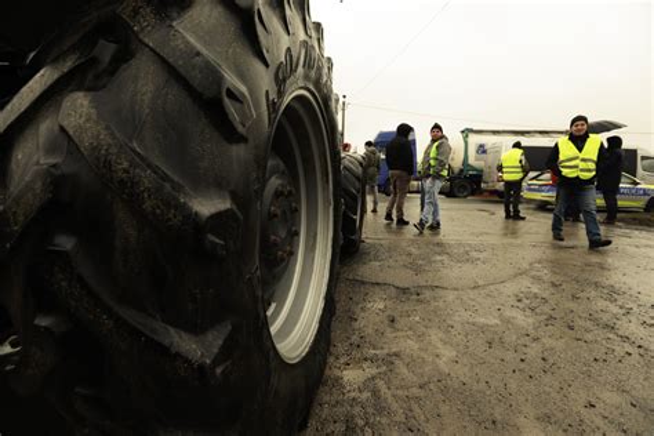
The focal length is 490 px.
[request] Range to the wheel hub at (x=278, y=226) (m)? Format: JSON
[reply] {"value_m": 1.94}
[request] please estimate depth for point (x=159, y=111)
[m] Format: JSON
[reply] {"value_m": 1.41}
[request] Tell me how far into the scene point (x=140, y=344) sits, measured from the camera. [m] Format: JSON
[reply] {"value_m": 1.40}
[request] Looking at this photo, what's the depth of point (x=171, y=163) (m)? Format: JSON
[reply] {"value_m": 1.41}
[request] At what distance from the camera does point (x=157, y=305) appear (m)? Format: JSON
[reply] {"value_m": 1.41}
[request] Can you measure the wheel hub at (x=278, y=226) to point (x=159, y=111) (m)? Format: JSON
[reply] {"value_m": 0.69}
